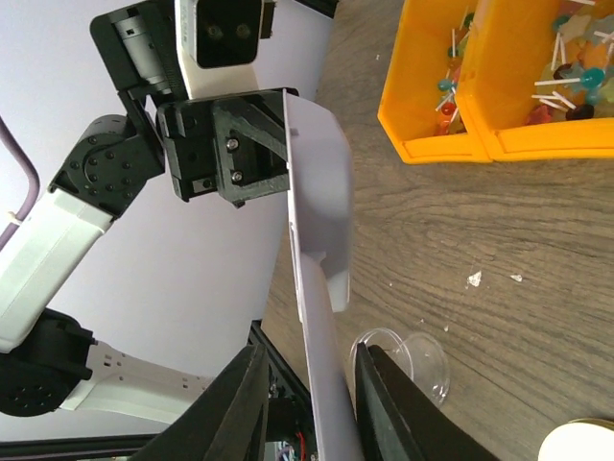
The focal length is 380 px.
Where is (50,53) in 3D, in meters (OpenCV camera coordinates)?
(-0.442, -0.307, 0.643)

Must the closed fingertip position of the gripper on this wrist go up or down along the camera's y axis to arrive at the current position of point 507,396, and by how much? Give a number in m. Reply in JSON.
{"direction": "down", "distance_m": 0.102}

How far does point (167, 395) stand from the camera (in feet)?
1.501

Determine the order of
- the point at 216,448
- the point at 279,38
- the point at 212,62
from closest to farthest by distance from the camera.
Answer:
the point at 216,448 < the point at 212,62 < the point at 279,38

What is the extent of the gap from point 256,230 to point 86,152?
0.561m

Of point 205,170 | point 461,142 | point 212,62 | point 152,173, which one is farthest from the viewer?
point 461,142

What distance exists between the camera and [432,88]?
0.421 m

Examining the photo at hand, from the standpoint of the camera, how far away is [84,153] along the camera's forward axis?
11.50 inches

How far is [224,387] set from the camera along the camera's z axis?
7.0 centimetres

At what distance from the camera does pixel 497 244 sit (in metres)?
0.340

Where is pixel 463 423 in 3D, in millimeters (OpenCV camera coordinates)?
(145, 176, 338)

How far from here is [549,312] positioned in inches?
11.36

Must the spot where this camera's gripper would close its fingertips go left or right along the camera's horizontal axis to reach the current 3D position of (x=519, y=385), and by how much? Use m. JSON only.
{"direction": "right", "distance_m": 0.172}

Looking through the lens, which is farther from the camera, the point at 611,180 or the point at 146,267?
the point at 146,267

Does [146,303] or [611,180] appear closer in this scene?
[611,180]

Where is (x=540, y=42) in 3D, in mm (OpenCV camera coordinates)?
(200, -159, 314)

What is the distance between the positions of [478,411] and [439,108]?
301 mm

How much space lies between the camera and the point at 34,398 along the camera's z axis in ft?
1.232

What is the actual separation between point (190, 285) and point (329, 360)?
2.504 ft

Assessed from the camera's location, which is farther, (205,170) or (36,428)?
(36,428)

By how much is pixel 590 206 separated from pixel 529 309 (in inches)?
3.60

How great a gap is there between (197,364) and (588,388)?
0.759 meters

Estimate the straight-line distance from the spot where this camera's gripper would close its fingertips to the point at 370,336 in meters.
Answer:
0.400

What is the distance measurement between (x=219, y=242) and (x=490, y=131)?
62.3cm

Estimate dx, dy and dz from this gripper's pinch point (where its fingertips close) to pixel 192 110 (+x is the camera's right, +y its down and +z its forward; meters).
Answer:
(-0.069, -0.106, 0.129)

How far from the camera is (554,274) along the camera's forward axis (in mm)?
291

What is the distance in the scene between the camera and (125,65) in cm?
27.2
